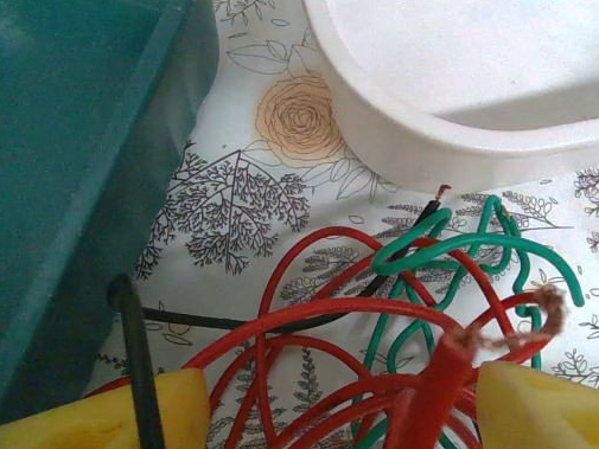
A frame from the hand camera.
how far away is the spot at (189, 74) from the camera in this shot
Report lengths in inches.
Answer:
5.8 in
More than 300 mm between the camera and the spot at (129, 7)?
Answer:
no
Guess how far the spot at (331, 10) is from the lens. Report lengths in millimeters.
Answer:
194 mm
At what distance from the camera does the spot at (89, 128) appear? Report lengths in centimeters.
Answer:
18.1 cm
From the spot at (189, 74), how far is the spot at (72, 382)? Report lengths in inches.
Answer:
3.9 in
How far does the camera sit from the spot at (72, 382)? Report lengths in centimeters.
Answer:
13.7 cm
